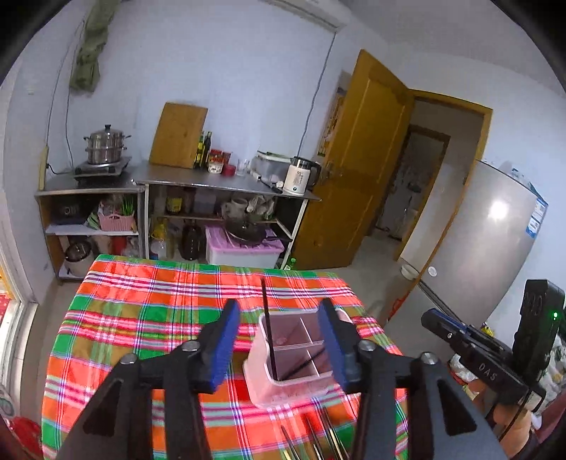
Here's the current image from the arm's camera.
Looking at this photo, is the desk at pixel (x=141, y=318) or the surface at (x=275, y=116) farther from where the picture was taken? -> The surface at (x=275, y=116), it's more distant.
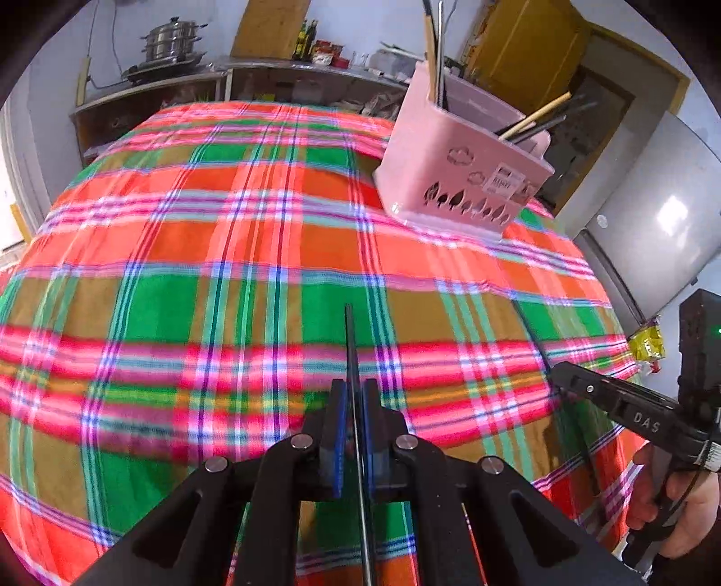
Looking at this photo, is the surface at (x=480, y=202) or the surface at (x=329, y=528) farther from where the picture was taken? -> The surface at (x=480, y=202), it's more distant.
